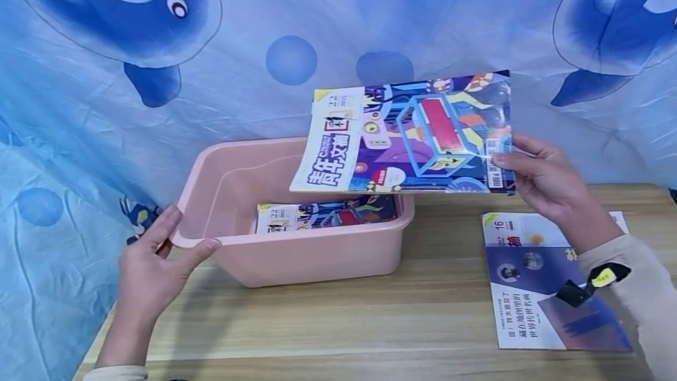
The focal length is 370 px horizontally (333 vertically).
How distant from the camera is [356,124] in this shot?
50.1 centimetres

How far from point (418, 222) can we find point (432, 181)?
287 mm

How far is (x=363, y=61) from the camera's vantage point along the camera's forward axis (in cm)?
54.5

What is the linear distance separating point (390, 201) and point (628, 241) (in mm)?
382

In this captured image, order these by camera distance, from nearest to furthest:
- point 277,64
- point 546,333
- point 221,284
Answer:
1. point 546,333
2. point 277,64
3. point 221,284

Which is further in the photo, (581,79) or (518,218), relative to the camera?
(518,218)

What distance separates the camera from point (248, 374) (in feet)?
1.701

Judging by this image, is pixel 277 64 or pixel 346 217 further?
pixel 346 217

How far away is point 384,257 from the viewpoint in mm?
556

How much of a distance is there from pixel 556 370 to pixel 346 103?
501mm

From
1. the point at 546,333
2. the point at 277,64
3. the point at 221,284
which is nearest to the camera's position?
the point at 546,333

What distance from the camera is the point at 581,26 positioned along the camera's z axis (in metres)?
0.424

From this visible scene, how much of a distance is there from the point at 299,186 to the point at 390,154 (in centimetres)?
11.9

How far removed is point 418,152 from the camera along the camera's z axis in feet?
1.489

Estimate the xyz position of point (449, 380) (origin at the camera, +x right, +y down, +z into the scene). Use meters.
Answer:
(0.149, 0.288, 0.454)

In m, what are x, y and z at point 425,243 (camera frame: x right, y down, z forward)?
(0.155, 0.105, 0.638)

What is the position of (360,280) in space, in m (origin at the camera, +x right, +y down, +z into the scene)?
(0.036, 0.164, 0.594)

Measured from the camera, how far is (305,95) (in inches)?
24.08

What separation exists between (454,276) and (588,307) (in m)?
0.208

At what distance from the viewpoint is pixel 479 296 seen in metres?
0.533

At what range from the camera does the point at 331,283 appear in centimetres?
60.5

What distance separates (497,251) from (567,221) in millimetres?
229

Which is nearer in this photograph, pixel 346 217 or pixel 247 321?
pixel 247 321
